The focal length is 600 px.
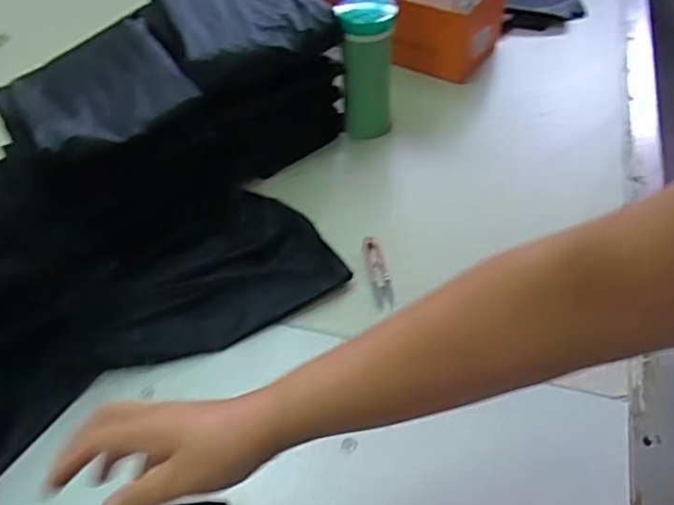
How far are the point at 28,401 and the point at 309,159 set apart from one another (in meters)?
0.484

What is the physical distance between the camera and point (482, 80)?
1.051m

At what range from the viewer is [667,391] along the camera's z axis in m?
0.598

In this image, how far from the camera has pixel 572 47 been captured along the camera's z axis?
1.146 m

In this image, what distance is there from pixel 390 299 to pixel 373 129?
0.344m

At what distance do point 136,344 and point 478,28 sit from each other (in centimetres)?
74.5

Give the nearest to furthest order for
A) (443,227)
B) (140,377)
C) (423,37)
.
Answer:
(140,377), (423,37), (443,227)

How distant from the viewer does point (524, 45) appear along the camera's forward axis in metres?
1.117

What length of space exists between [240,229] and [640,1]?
104.6cm

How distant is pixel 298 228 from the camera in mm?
746

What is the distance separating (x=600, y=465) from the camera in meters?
0.563

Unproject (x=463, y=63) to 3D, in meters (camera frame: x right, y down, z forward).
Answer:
(0.219, -0.329, 1.053)

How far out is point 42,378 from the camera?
23.55 inches

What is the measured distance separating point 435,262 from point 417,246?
0.050 meters

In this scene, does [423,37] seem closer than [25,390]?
No

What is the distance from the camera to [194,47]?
29.24 inches

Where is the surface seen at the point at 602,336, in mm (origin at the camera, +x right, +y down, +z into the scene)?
(162, 51, 376)

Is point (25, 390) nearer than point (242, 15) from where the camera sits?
Yes

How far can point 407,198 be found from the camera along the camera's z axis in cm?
104.3

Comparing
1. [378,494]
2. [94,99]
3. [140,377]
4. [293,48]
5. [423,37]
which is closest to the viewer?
[378,494]

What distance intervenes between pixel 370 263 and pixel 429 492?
27.1 centimetres

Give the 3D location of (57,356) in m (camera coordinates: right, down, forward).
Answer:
(-0.286, 0.107, 0.611)

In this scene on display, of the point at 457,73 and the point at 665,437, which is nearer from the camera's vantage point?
the point at 665,437
